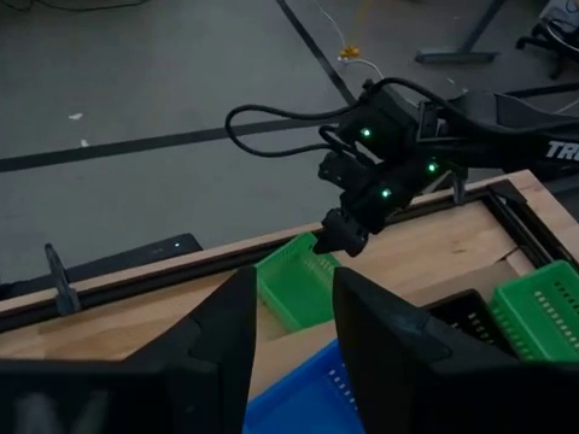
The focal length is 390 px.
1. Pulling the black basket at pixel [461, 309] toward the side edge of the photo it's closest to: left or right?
right
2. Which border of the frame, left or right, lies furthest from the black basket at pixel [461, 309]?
left
